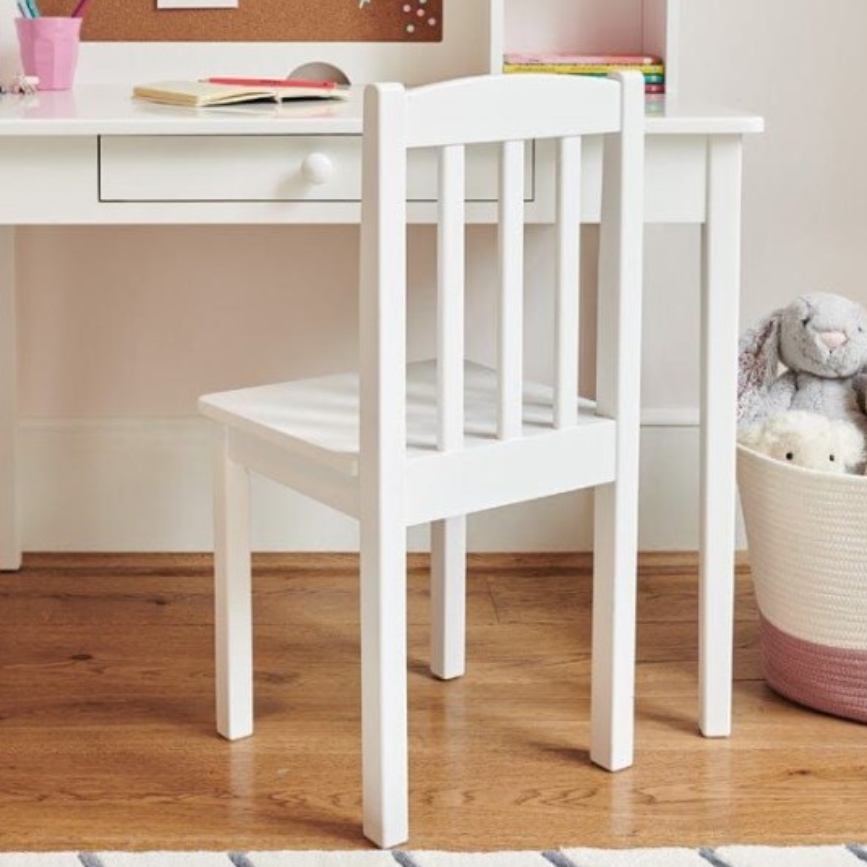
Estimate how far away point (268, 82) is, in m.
2.34
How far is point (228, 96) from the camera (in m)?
2.17
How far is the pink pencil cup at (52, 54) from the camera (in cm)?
236.3
